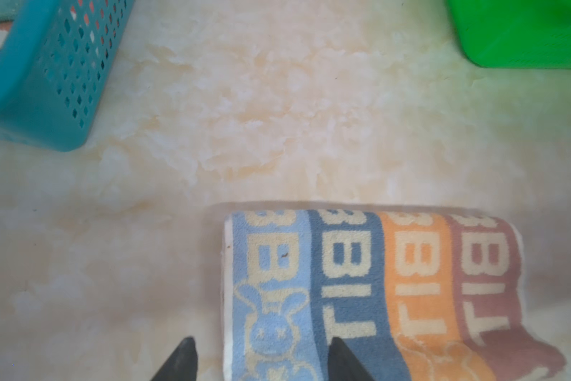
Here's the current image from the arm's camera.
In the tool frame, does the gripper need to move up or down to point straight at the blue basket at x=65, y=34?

up

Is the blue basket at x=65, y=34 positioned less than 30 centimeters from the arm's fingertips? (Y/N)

Y

